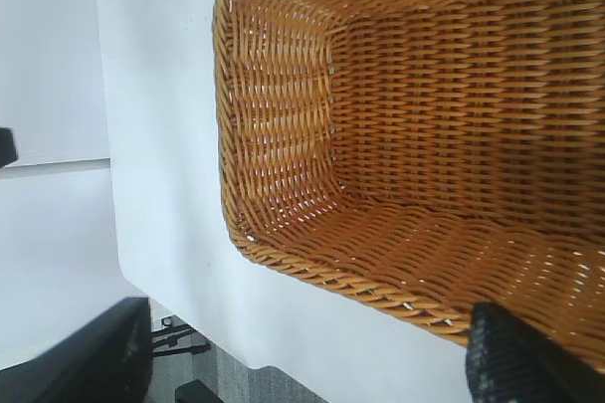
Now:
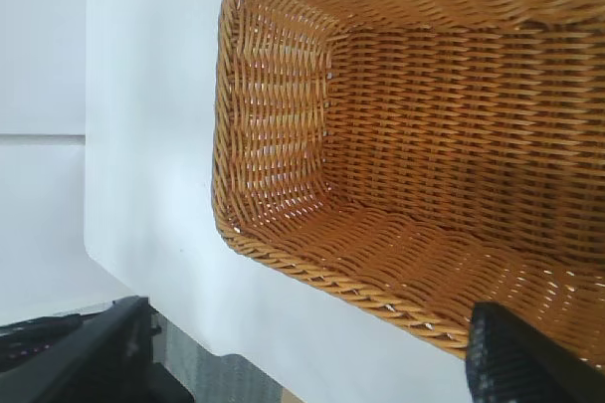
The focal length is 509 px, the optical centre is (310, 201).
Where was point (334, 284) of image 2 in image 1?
[348, 285]
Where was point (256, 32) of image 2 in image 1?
[251, 33]
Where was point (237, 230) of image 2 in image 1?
[250, 238]
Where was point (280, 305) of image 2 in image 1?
[306, 312]
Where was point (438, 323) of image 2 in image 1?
[457, 319]
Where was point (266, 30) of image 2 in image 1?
[261, 30]
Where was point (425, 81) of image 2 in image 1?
[427, 64]
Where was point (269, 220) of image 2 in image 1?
[282, 225]
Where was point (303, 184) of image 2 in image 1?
[316, 185]
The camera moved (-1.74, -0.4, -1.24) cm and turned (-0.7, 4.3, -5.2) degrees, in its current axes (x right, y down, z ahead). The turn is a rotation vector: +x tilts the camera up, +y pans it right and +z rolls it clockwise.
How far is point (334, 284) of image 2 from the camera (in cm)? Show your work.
In image 1: (348, 285)
Lens distortion: small
Corrected for the turn = (348, 285) rotated by (0.7, -4.3, 5.2) degrees = (302, 280)
Shift in x = 302 − 334 = -32 px
Pixels from centre = 302 − 310 = -8 px
Depth = (focal length × move right − pixels from centre × move ahead) / shift = (509 × (-1.74) − (-8) × (-1.24)) / (-32) = (-885.66 − 9.92) / (-32) = -895.58 / (-32) = 28.0 cm
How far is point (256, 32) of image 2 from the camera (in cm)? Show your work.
In image 1: (251, 33)
Lens distortion: small
Corrected for the turn = (251, 33) rotated by (0.7, -4.3, 5.2) degrees = (228, 18)
Shift in x = 228 − 256 = -28 px
Pixels from centre = 228 − 310 = -82 px
Depth = (focal length × move right − pixels from centre × move ahead) / shift = (509 × (-1.74) − (-82) × (-1.24)) / (-28) = (-885.66 − 101.68) / (-28) = -987.34 / (-28) = 35.3 cm
